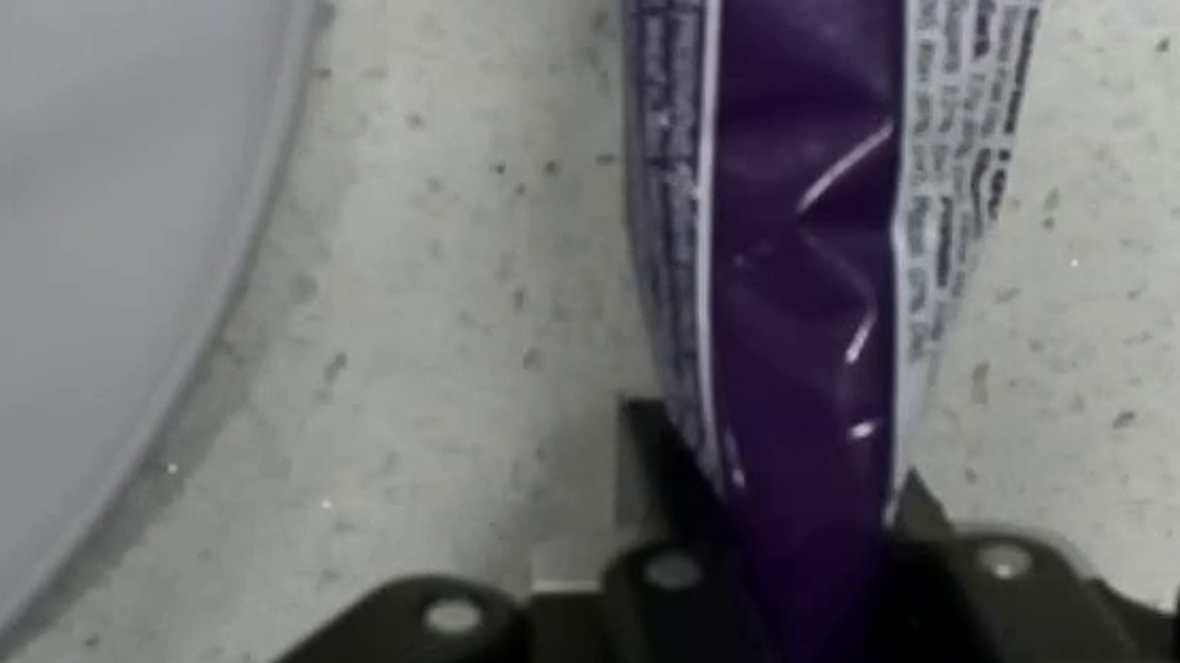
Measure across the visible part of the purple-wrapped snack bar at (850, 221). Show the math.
True span ~ 3.2 cm
Opposite edges: (633, 242), (999, 208)
Span in the image = sqrt((999 - 633)**2 + (242 - 208)**2) = 368 px
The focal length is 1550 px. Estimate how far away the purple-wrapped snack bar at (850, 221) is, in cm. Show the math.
Distance = focal length * true span / span in the image = 1550 * 3.2 / 368 = 13.5 cm
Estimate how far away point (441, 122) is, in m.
0.180
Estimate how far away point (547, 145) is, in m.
0.182
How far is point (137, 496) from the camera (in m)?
0.191
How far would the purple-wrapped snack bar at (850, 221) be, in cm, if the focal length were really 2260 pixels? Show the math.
Distance = focal length * true span / span in the image = 2260 * 3.2 / 368 = 19.7 cm
